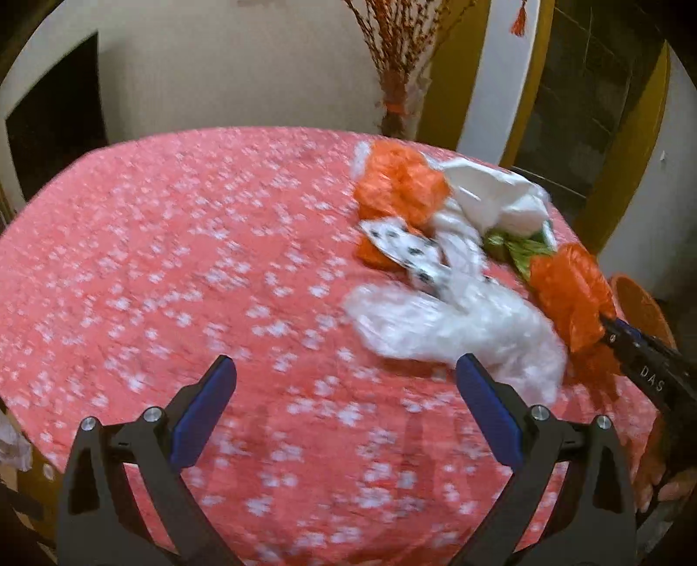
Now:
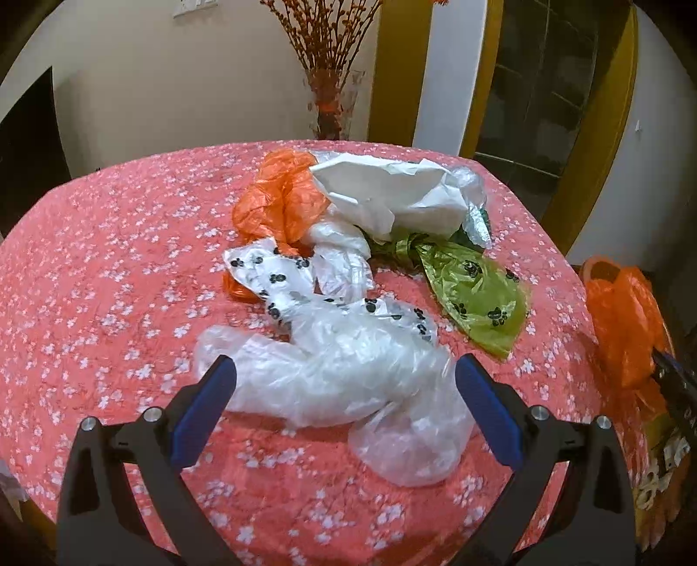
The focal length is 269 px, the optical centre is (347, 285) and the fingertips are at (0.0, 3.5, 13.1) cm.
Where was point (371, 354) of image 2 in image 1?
[512, 310]
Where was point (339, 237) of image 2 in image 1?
[461, 225]
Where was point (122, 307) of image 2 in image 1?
[232, 264]
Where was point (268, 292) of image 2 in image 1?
[411, 261]
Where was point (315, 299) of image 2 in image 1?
[454, 270]
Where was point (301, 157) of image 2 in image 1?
[410, 153]
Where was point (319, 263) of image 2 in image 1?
[445, 244]
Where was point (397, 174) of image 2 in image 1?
[502, 182]
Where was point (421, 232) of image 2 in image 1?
[507, 231]
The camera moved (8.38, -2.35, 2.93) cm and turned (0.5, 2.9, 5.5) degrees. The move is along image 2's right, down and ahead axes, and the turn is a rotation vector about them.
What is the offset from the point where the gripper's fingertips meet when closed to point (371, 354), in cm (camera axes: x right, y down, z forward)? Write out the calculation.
In image 1: (512, 310)
Lens distortion: too large to triangulate
Estimated depth ≈ 12.0 cm
Right of the camera = (x − centre x) × depth ÷ focal length = (371 − 347) × 12.0 ÷ 269 = 1.1 cm
Down from the camera = (y − centre y) × depth ÷ focal length = (354 − 285) × 12.0 ÷ 269 = 3.1 cm
Offset = (right, down, depth) − fingertips = (1.1, 3.1, 12.0) − (0.0, 3.5, 13.1) = (1.1, -0.4, -1.1) cm
Between the fingers? yes
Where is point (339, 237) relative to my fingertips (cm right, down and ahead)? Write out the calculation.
In image 1: (461, 225)
Lens distortion: too large to triangulate
Estimated depth ≈ 18.3 cm
Right of the camera = (x − centre x) × depth ÷ focal length = (339 − 347) × 18.3 ÷ 269 = -0.5 cm
Down from the camera = (y − centre y) × depth ÷ focal length = (237 − 285) × 18.3 ÷ 269 = -3.3 cm
Offset = (right, down, depth) − fingertips = (-0.5, -3.3, 18.3) − (0.0, 3.5, 13.1) = (-0.5, -6.8, 5.2) cm
Between the fingers? no
